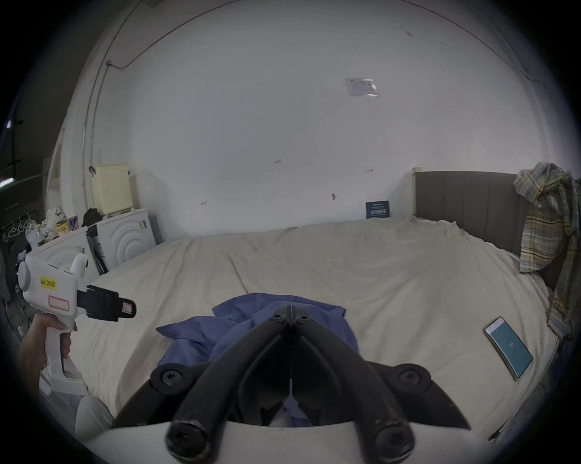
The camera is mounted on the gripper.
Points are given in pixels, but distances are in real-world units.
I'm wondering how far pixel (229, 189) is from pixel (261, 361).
1.26 m.
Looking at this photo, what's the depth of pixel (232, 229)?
1.27 m.
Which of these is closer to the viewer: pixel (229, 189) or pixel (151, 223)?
Pixel (229, 189).
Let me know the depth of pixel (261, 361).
0.06 m.
